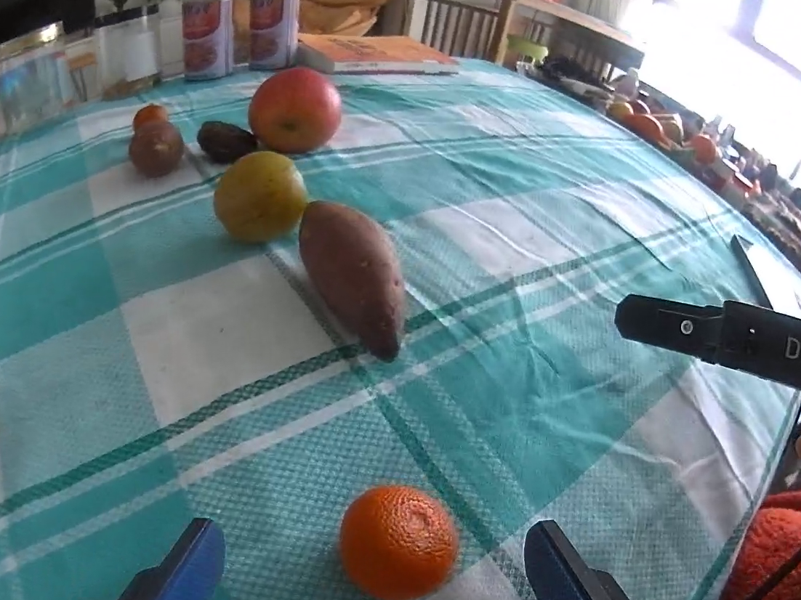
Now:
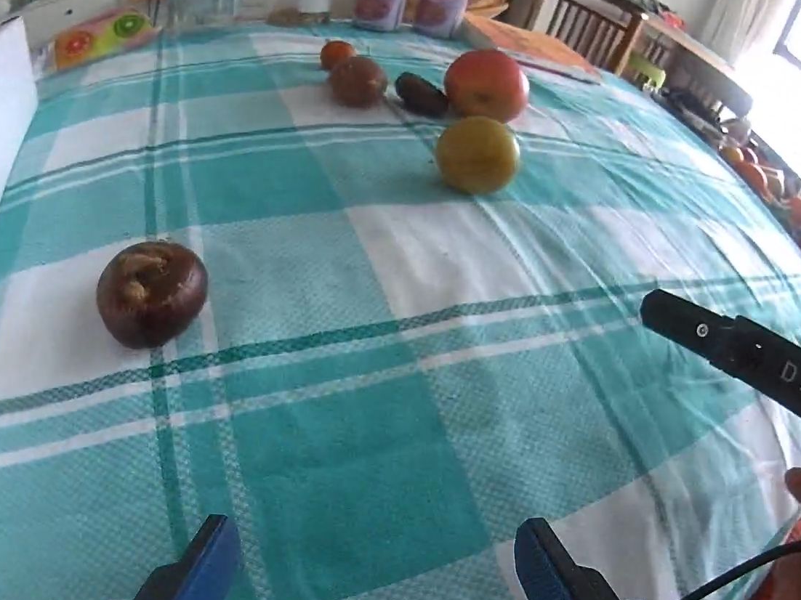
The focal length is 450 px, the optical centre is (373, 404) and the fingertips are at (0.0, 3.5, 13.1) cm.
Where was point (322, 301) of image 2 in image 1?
[90, 423]
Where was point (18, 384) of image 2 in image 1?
out of view
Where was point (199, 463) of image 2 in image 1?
out of view
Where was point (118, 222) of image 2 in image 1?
out of view
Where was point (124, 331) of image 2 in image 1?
out of view
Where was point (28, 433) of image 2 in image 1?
out of view
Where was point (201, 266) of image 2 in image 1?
out of view
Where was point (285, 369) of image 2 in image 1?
[56, 510]
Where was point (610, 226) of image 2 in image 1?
[451, 228]
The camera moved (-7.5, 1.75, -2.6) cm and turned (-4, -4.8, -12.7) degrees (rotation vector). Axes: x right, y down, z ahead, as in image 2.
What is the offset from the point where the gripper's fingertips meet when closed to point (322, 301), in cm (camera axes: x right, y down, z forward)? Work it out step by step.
Same point in image 1: (90, 423)
Lens distortion: too large to triangulate
Depth by eye ~ 18.5 cm
Right of the camera = (x - centre x) * depth / focal length = (322 - 373) * 18.5 / 450 = -2.1 cm
Down from the camera = (y - centre y) * depth / focal length = (301 - 404) * 18.5 / 450 = -4.2 cm
From the fingertips = (right, down, depth) - fingertips = (-2.1, -4.2, 18.5) - (0.0, 3.5, 13.1) = (-2.1, -7.7, 5.4) cm
Between the fingers? no
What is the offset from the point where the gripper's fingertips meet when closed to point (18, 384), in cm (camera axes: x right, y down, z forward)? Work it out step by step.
Same point in image 1: out of view, so can't triangulate
Depth by eye ~ 14.1 cm
Right of the camera ~ -14.5 cm
Down from the camera ~ -0.8 cm
From the fingertips = (right, down, depth) - fingertips = (-14.5, -0.8, 14.1) - (0.0, 3.5, 13.1) = (-14.5, -4.3, 1.0) cm
Between the fingers? no
